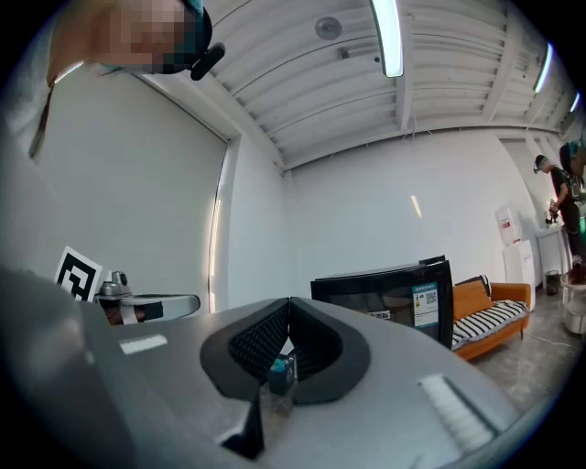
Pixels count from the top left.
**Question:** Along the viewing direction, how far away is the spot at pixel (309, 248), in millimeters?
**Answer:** 1799

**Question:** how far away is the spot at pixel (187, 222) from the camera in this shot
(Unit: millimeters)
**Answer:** 933

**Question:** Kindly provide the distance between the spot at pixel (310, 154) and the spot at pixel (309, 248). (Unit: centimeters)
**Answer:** 141.4

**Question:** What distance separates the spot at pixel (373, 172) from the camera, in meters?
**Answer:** 1.606

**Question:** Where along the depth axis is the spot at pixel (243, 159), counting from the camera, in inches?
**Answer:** 52.4

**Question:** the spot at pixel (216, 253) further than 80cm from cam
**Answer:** yep

